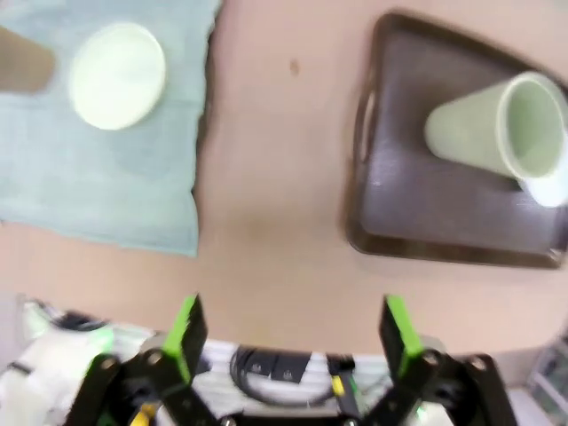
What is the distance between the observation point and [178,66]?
32.0 centimetres

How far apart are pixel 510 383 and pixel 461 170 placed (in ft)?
6.712

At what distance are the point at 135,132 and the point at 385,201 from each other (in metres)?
0.308

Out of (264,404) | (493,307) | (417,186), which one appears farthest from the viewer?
(264,404)

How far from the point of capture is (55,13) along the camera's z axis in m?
0.290

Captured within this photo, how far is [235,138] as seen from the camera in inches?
13.95

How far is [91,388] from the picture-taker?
7.5cm

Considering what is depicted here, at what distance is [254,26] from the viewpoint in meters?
0.324

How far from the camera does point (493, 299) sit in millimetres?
414

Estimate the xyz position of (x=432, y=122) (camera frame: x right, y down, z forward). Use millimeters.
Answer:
(164, -110, 330)

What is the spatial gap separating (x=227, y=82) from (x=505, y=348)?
1.941ft

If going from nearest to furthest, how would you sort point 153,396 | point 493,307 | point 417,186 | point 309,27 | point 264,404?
point 153,396, point 309,27, point 417,186, point 493,307, point 264,404

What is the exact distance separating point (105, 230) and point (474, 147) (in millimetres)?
414

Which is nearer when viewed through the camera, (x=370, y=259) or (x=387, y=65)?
(x=387, y=65)

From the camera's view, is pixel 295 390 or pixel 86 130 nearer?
pixel 86 130

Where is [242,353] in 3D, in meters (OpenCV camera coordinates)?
(-0.085, 0.252, 0.566)

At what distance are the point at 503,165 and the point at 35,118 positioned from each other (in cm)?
53.7

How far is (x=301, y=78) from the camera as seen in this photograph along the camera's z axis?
341 mm

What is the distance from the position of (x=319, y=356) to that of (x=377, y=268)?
27.9cm

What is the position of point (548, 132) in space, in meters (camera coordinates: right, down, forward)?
(0.234, -0.078, 0.214)

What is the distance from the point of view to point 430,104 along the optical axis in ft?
1.133

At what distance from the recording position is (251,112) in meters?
0.348
